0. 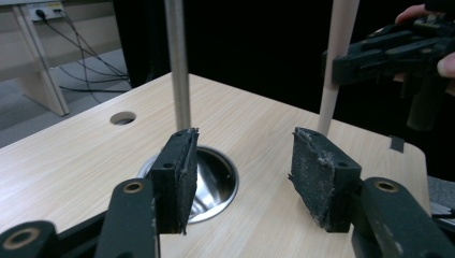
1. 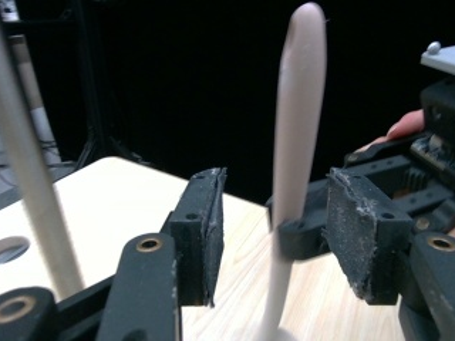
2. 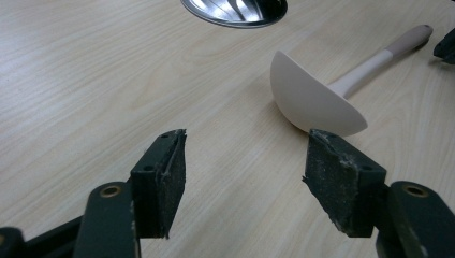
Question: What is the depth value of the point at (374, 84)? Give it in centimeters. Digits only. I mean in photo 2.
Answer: 25.6

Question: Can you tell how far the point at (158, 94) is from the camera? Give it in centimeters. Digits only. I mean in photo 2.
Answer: 20.6

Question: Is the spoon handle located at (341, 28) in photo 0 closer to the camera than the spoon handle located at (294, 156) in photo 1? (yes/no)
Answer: No

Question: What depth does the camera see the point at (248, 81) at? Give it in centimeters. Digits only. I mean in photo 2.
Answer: 23.2

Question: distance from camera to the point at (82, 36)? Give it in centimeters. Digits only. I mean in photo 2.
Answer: 24.0

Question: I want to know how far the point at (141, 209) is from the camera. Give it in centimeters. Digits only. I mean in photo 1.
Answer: 49.5

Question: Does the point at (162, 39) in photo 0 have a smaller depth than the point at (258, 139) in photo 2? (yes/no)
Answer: No

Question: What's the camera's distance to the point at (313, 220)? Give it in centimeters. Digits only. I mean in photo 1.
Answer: 15.4

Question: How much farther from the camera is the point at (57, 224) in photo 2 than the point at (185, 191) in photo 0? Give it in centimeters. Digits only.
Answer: 5.5

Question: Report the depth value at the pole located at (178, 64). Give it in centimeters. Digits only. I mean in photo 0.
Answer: 23.3

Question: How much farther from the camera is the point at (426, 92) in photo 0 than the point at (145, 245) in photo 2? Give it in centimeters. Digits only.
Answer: 11.8

